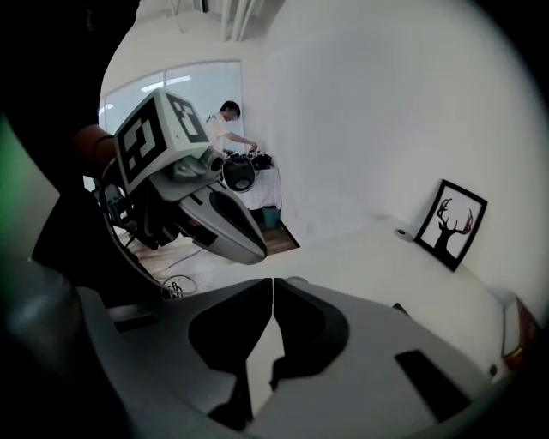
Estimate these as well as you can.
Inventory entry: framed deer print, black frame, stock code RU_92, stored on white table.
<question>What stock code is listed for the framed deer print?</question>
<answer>The stock code listed is RU_92.</answer>
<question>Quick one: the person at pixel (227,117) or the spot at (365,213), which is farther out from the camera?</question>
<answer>The person at pixel (227,117) sits farther back.</answer>
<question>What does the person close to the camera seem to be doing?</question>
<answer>They seem to be working a hand-held gripper with marker patterns on it over a white table, though the exact goal isn't clear.</answer>
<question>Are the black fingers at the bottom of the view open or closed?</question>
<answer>They look closed or nearly so, with their tips meeting.</answer>
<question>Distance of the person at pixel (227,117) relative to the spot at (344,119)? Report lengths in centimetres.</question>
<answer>Looks like 164.6 cm.</answer>
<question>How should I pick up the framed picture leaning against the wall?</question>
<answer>Hold it gently by the edges of its frame and avoid pressing on the front.</answer>
